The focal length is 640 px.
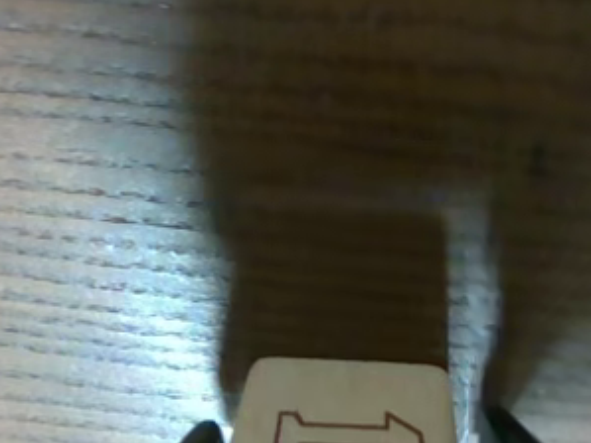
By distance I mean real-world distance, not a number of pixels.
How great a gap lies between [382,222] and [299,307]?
18mm

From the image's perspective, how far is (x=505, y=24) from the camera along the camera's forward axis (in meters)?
0.070

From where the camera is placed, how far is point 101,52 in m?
0.077

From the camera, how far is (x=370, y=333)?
0.091m

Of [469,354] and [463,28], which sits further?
[469,354]

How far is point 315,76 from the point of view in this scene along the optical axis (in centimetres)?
7.5

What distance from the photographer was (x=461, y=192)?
80 mm

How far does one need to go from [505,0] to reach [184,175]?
44 millimetres

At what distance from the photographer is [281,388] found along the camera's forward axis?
9.1 cm

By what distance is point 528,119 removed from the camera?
74mm

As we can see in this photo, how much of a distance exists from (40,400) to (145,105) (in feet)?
0.182

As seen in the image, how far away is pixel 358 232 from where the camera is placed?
84 mm

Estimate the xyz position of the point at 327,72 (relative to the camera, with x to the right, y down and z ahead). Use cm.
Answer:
(0.4, -1.7, 7.5)

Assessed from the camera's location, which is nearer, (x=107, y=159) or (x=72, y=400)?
(x=107, y=159)

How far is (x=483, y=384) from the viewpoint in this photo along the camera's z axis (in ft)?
0.307

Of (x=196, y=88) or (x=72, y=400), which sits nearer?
(x=196, y=88)

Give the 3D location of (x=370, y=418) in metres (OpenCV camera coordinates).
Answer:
(0.010, 0.027, 0.086)

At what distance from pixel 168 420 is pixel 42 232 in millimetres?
37

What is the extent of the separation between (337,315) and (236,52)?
39 mm

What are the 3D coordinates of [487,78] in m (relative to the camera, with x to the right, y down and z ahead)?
(0.022, -0.016, 0.073)
